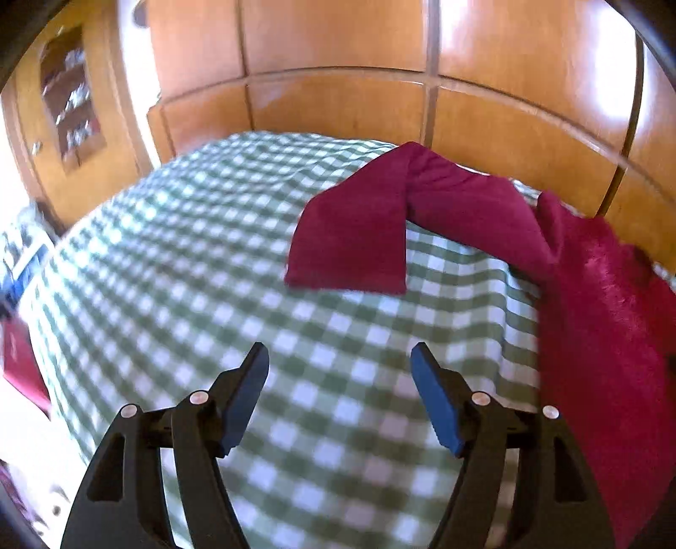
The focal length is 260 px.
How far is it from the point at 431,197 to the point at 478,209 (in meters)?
0.049

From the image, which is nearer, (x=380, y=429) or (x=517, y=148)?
(x=380, y=429)

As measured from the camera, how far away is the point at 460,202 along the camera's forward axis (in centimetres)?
22.4

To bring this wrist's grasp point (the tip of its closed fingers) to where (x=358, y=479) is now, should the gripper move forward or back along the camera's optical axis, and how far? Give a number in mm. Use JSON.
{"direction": "back", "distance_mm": 21}

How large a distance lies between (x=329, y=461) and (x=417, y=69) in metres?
0.510

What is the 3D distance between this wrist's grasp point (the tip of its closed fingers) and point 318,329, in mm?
49

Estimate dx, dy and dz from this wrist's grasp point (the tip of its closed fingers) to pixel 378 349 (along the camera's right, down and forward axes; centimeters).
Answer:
(2.7, 0.7, 3.5)

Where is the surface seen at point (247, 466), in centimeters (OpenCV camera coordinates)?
(-5.1, 10.3, 11.5)

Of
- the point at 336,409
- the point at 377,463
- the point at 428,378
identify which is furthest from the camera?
the point at 336,409

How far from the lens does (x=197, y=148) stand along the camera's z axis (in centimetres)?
43.5

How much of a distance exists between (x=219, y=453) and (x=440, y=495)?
0.117m

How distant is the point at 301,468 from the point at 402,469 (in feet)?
0.179

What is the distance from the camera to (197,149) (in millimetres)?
431

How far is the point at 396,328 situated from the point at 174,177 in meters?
0.421

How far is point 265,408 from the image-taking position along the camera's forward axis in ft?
0.462

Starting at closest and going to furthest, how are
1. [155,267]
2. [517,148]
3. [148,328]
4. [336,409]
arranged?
1. [336,409]
2. [148,328]
3. [155,267]
4. [517,148]

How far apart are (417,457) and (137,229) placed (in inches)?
15.53

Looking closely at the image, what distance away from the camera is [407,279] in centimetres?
20.4

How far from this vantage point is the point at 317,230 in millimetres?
213

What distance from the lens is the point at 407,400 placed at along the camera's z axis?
14.0 cm

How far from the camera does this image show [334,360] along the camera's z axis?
0.161 metres

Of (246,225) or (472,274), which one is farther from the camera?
(246,225)

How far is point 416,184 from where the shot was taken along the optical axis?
0.238 meters

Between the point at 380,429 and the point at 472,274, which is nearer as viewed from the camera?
the point at 380,429

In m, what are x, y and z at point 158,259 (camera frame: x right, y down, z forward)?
(-0.192, -0.026, 0.231)

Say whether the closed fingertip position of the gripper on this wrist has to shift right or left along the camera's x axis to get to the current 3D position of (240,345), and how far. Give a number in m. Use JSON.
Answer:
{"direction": "left", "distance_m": 0.067}

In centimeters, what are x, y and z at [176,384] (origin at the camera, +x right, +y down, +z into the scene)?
(-11.1, 6.9, 14.6)
